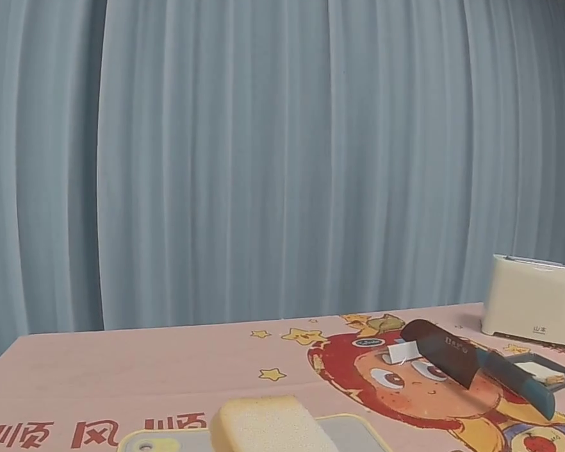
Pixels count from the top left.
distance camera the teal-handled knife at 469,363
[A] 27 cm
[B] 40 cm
[B] 40 cm
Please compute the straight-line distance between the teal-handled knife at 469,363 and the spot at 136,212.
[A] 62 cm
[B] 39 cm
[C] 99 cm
[C] 99 cm
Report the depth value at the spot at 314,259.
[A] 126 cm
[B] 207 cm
[A] 126 cm
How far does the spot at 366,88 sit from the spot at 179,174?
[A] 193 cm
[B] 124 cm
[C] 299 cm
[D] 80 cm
[D] 80 cm
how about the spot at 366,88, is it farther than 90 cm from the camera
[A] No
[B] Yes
[B] Yes
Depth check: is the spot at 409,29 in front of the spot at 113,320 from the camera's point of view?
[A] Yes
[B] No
[B] No
